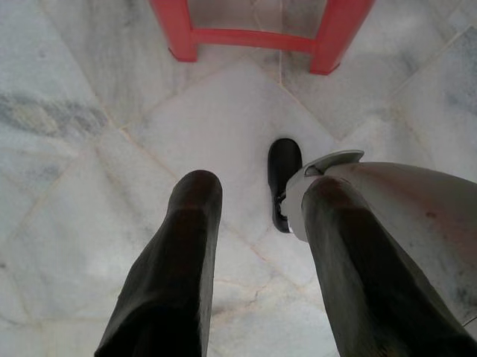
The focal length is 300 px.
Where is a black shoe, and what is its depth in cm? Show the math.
Location: (285, 163)
Edges: (285, 138), (285, 232)
Apparent size = 232 - 138 = 94 px
Physical size ≈ 19.8 cm
Depth = focal length · physical size / apparent size = 300 · 19.8 / 94 = 63.2 cm
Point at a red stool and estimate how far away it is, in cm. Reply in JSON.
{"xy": [345, 15], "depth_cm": 38.2}
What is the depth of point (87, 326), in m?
0.72
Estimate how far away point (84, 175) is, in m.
0.67
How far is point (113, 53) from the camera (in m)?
0.64
